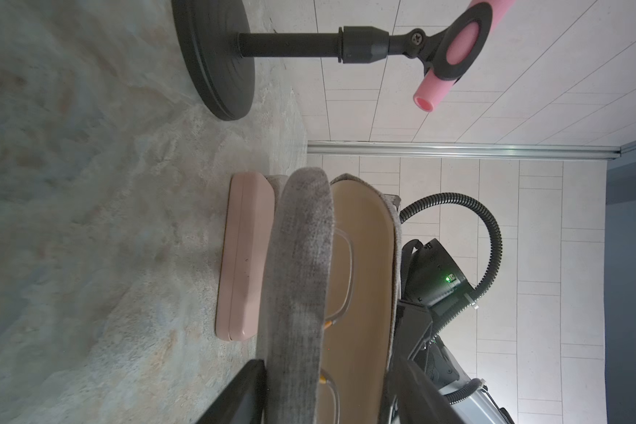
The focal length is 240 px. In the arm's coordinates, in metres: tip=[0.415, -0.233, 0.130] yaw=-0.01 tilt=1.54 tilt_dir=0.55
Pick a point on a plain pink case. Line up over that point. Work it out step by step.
Plain pink case: pixel (251, 195)
Where the gripper would land: (54, 363)
Gap right in the image ≈ 0.134 m
Gap up in the image ≈ 0.096 m
Image right, in the arm's axes = (cos(yaw), sin(yaw)) = (cos(-0.01), sin(-0.01)) = (1.000, -0.010)
Image up, in the arm's axes = (-sin(yaw), cos(yaw)) = (0.010, 1.000)
Move = gap right × image right + gap up × image up = 0.134 × (1.000, -0.010) + 0.096 × (0.010, 1.000) = (0.135, 0.095) m
Goal = tip + move = (0.415, -0.233) + (0.135, 0.095) = (0.550, -0.138) m
Length of the move = √(0.135² + 0.095²) = 0.165 m
Lined up before moving (within 0.02 m)? 0.165 ≥ 0.02, so no
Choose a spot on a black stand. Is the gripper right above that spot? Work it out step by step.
Black stand: pixel (220, 46)
Where the gripper would land: (54, 363)
Gap right in the image ≈ 0.075 m
Gap up in the image ≈ 0.194 m
Image right, in the arm's axes = (cos(yaw), sin(yaw)) = (cos(-0.01), sin(-0.01)) = (1.000, -0.010)
Image up, in the arm's axes = (-sin(yaw), cos(yaw)) = (0.010, 1.000)
Move = gap right × image right + gap up × image up = 0.075 × (1.000, -0.010) + 0.194 × (0.010, 1.000) = (0.077, 0.193) m
Goal = tip + move = (0.415, -0.233) + (0.077, 0.193) = (0.492, -0.040) m
Length of the move = √(0.077² + 0.193²) = 0.208 m
Lined up (within 0.02 m)? 0.208 ≥ 0.02, so no
